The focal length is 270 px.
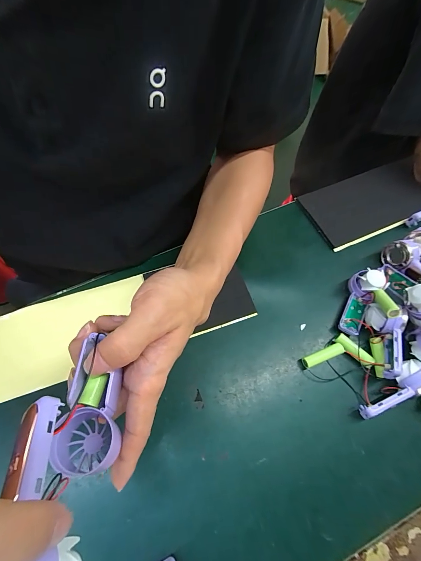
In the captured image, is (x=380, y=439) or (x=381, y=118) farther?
(x=381, y=118)

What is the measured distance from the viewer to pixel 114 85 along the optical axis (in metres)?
0.209

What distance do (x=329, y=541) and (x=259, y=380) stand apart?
16.7cm

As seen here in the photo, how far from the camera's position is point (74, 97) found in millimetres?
204

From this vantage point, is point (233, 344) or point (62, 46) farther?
point (233, 344)

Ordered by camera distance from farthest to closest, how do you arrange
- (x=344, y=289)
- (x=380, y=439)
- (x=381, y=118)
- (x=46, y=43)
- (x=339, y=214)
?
1. (x=339, y=214)
2. (x=381, y=118)
3. (x=344, y=289)
4. (x=380, y=439)
5. (x=46, y=43)

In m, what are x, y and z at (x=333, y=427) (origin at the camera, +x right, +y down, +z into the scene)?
(0.142, 0.173, 0.305)

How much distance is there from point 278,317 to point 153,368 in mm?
224

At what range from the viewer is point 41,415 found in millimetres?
116

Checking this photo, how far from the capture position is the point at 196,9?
0.199 m

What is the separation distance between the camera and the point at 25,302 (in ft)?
1.368

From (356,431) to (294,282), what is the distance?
199mm

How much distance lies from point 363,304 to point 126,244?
0.318 meters

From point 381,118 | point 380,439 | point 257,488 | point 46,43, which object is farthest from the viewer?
point 381,118

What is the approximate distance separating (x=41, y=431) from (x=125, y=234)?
25.4 centimetres

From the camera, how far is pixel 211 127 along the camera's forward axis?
285mm

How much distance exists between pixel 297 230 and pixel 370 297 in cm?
14.3

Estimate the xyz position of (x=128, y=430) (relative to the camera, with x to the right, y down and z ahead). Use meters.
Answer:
(-0.058, 0.106, 0.172)

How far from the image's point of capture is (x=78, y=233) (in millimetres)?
316

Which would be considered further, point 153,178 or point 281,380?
point 281,380

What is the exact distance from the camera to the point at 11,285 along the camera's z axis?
16.37 inches

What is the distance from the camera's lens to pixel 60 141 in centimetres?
22.7

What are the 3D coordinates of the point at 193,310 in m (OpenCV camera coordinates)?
(-0.013, 0.024, 0.198)
